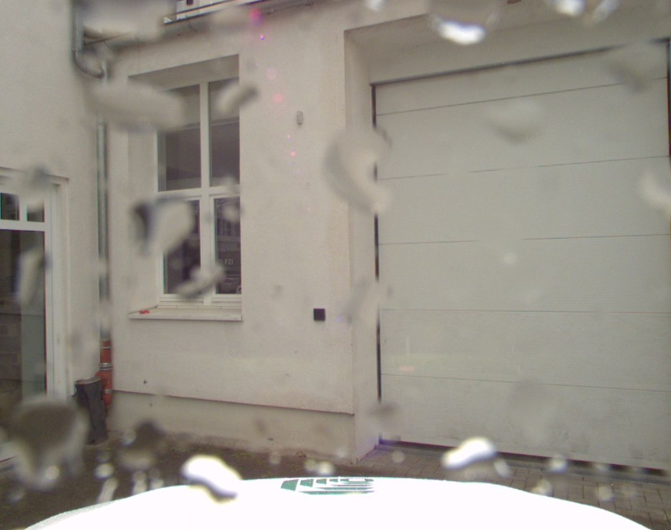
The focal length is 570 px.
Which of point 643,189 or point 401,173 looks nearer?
point 643,189

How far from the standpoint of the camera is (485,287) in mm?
5131

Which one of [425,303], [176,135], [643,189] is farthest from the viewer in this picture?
[176,135]

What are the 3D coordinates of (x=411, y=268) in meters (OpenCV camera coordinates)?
(0.72, 0.04, 5.40)

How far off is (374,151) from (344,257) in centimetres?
124

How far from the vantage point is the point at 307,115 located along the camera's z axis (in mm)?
5020

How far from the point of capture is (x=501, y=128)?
5074 mm

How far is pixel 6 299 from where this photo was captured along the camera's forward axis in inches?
270

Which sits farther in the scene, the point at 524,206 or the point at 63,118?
the point at 63,118

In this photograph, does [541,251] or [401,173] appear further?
[401,173]

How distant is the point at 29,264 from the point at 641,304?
6.59 metres

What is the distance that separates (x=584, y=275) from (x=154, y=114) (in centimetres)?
458

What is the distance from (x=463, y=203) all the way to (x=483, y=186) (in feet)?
0.79

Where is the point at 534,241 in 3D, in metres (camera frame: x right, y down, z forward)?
(1.69, -0.20, 4.91)

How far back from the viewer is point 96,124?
5.87 metres

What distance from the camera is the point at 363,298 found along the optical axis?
5.28 meters

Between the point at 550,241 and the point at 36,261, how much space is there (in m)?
5.67

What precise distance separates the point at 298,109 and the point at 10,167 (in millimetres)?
2640

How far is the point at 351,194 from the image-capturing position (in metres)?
5.04

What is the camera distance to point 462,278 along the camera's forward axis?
5.19 meters

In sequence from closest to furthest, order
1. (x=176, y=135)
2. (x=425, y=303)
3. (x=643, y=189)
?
(x=643, y=189)
(x=425, y=303)
(x=176, y=135)

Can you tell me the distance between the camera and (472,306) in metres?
5.15

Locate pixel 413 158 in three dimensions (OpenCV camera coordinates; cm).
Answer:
(73, -99, 537)
